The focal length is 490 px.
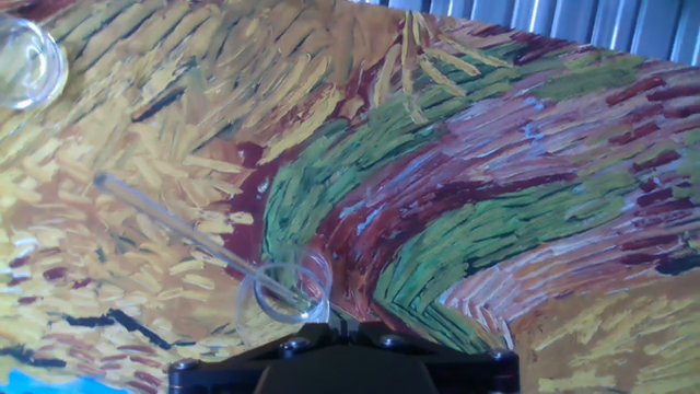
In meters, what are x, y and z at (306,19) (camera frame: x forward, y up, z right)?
(0.470, 0.164, -0.044)

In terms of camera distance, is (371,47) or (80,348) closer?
(371,47)

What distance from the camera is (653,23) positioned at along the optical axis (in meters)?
0.465

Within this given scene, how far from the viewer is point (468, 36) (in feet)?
1.536

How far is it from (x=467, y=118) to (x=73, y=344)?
1.501 ft

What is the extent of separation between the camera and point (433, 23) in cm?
46.8

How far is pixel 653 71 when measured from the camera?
0.467 m

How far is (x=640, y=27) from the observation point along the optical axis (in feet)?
1.527

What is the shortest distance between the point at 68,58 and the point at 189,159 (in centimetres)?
15.0

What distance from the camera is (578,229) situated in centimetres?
48.4

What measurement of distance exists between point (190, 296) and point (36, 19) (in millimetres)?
305

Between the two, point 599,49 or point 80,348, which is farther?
point 80,348

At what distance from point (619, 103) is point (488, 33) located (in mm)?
141

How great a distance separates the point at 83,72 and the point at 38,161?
99 mm

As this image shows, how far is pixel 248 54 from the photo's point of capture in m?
0.475

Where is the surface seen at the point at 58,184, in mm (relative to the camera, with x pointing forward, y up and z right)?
(493, 8, -293)

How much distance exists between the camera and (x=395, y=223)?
48.8cm

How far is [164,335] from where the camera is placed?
50.5cm

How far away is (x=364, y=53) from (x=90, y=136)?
11.04 inches

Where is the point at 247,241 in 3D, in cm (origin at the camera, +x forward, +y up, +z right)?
(49.4, -4.9, -10.6)
